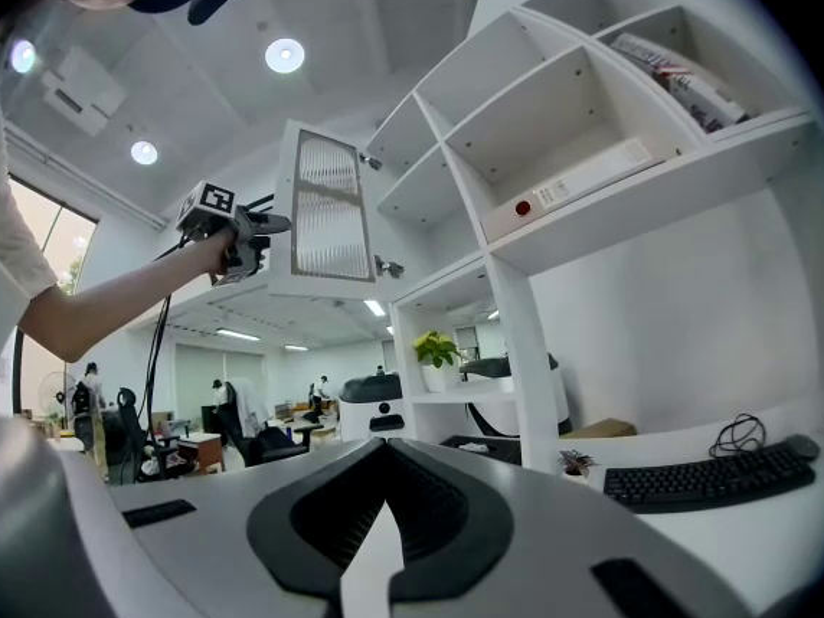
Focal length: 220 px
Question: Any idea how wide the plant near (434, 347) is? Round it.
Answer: About 10 centimetres across.

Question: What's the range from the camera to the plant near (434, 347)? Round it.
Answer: Maybe 52 centimetres.

